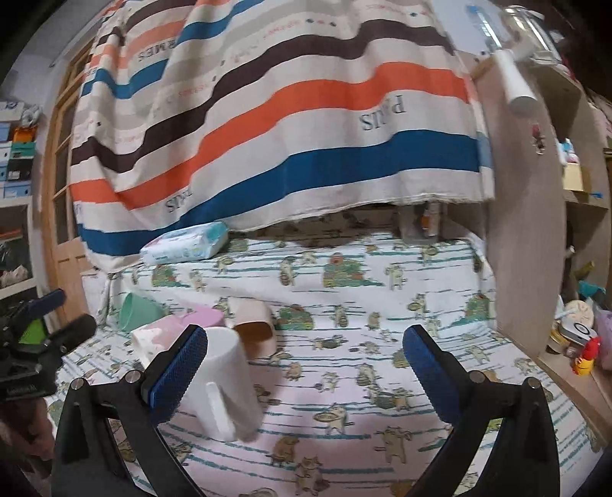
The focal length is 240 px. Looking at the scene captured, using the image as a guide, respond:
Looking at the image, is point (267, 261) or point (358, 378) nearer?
point (358, 378)

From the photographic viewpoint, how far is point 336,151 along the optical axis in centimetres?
36.8

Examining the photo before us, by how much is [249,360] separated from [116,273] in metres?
0.443

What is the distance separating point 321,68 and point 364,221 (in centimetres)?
36.3

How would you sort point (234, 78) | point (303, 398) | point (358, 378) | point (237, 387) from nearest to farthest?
point (237, 387) → point (303, 398) → point (358, 378) → point (234, 78)

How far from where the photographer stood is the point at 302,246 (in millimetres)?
491

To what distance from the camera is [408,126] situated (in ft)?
0.984

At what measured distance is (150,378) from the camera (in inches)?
2.47

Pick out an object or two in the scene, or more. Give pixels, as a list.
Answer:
- beige cup (254, 325)
- wooden shelf panel (524, 229)

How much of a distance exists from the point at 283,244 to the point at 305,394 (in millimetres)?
324

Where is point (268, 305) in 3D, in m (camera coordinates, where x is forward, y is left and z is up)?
(0.448, 0.074, -0.093)

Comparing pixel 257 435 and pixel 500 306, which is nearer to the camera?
pixel 257 435

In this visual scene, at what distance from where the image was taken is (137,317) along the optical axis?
0.400 m

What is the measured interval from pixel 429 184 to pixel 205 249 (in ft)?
1.405

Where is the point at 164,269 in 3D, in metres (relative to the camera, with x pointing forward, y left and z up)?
(0.464, 0.322, -0.026)

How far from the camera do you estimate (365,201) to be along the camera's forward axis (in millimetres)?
418

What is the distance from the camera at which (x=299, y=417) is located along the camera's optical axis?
224 mm

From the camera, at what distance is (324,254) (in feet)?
1.379
